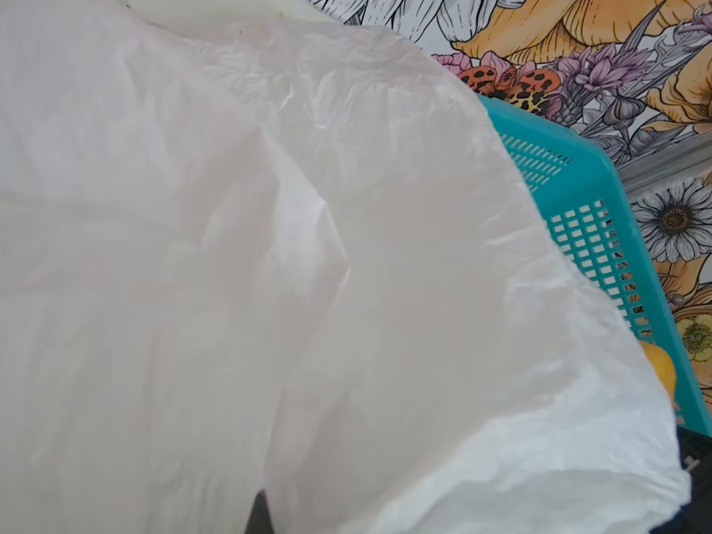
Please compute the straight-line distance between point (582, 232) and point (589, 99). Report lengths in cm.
23.2cm
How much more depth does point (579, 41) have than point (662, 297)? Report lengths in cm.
8.0cm
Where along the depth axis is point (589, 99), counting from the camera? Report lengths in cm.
64.5cm
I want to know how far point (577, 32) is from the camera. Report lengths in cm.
54.6cm
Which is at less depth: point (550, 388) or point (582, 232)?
Point (550, 388)
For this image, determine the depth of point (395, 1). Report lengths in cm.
48.9cm
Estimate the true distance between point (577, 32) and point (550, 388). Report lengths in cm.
55.5cm
